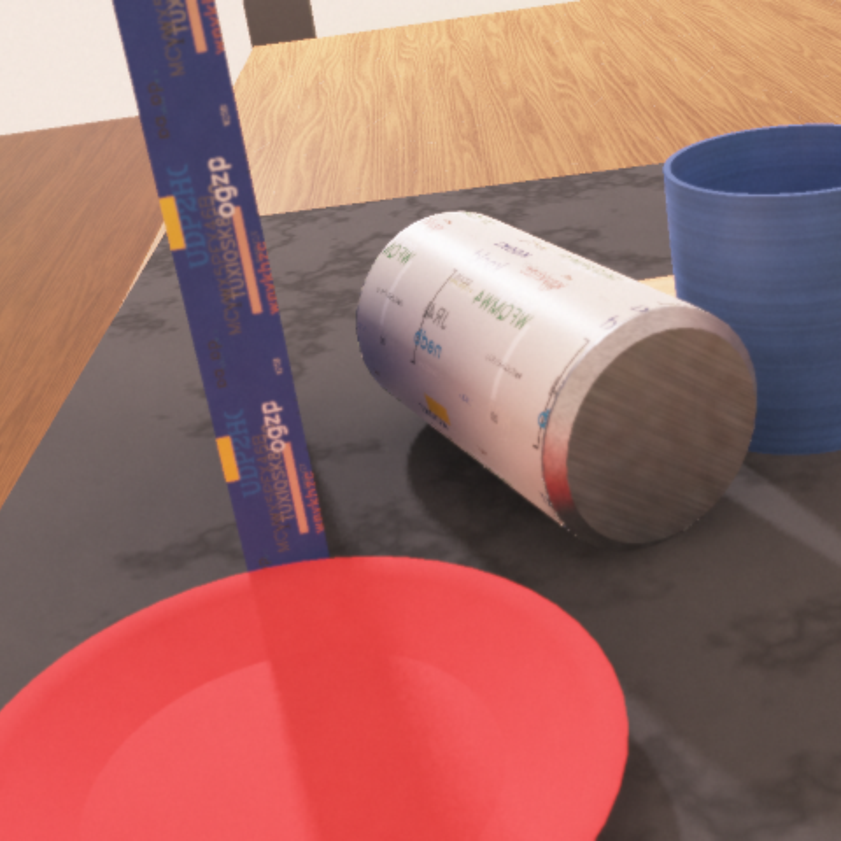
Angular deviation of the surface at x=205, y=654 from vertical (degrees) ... 66
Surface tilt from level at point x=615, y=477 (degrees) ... 90
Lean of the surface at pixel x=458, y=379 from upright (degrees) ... 17
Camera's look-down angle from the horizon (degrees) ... 26
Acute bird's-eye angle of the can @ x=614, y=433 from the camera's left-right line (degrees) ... 64
